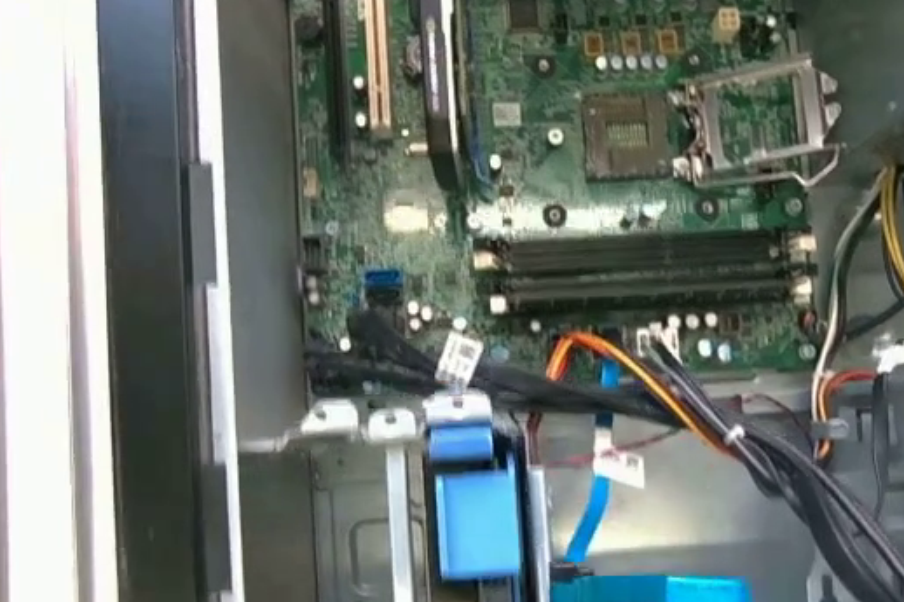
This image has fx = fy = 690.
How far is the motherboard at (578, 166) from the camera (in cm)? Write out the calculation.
Physical size: about 23.9 cm
Opposite edges: (299, 166), (803, 166)
Size in pixels = 803 - 299 = 504 px
Depth = focal length * physical size / size in pixels = 690 * 23.9 / 504 = 32.7 cm
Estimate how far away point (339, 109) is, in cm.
32.0
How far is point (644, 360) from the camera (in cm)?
29.6
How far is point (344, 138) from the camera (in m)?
0.320
